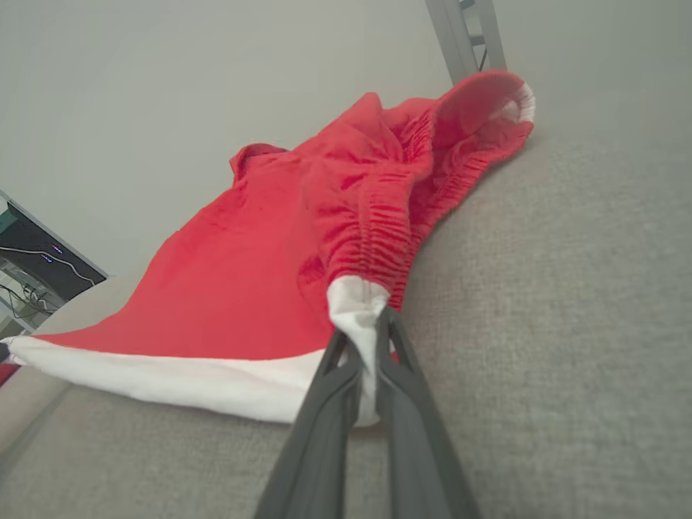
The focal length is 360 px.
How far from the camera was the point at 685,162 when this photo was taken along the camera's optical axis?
0.133m

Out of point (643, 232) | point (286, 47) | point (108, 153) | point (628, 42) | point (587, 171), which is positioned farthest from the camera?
point (108, 153)

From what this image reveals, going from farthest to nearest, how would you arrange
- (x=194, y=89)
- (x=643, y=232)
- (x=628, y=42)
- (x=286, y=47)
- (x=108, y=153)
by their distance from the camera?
(x=108, y=153), (x=194, y=89), (x=286, y=47), (x=628, y=42), (x=643, y=232)

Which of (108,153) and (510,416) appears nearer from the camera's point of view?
(510,416)

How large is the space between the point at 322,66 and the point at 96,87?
39.7 centimetres

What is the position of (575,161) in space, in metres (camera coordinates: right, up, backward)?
(0.112, 0.048, -0.171)

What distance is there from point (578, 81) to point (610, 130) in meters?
0.347

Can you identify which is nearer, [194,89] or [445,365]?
[445,365]

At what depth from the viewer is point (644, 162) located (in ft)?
0.475

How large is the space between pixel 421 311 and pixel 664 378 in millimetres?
79

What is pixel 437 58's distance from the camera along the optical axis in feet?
1.518

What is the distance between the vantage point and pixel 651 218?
0.120m

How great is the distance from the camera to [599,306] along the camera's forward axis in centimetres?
10.5

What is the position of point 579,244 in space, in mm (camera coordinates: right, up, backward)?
(86, 6, -127)

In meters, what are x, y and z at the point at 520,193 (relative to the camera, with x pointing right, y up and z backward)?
(0.085, 0.032, -0.172)

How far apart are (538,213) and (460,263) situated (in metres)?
0.041

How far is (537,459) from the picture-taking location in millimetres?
83

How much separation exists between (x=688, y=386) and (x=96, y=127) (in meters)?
0.843

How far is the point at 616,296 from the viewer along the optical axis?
0.104 metres

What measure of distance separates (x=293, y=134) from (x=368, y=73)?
0.154 meters

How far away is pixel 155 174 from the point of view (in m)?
0.718

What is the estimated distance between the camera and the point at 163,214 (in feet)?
2.580

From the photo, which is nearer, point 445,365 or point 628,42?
point 445,365
